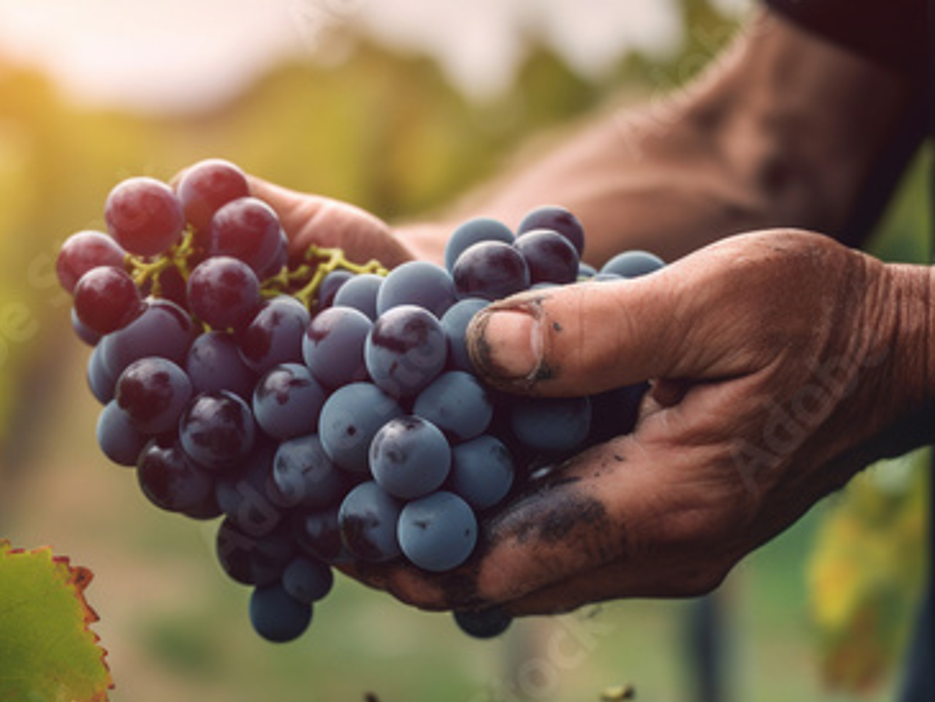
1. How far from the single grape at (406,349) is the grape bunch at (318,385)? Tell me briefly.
Looks like 0.037 metres.
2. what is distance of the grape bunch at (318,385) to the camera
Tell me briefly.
The depth is 0.605 metres.
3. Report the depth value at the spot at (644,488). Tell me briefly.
Depth: 0.611 metres.
